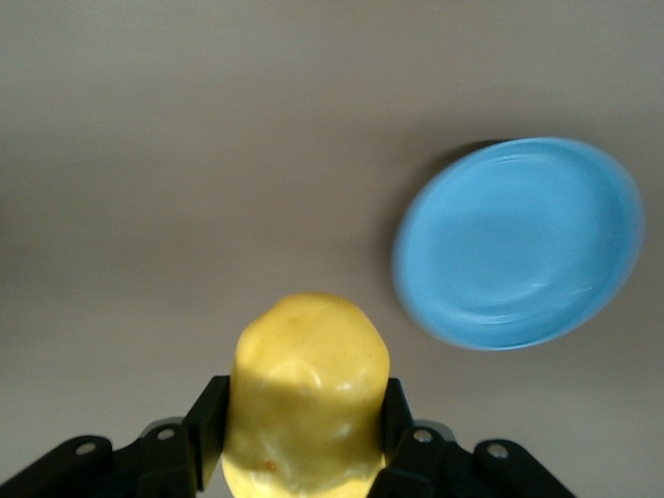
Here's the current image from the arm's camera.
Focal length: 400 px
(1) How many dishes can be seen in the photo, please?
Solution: Just one dish.
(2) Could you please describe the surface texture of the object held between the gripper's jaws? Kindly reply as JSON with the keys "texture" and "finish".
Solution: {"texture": "smooth but slightly lumpy", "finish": "glossy"}
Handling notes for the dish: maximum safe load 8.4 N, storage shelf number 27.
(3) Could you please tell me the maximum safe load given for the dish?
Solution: The maximum safe load given for the dish is 8.4 N.
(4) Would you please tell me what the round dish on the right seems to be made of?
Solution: The dish seems to be made of smooth plastic.
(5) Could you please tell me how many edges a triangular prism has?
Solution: Nine edges.
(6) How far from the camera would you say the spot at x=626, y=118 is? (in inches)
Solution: 12.3 inches.
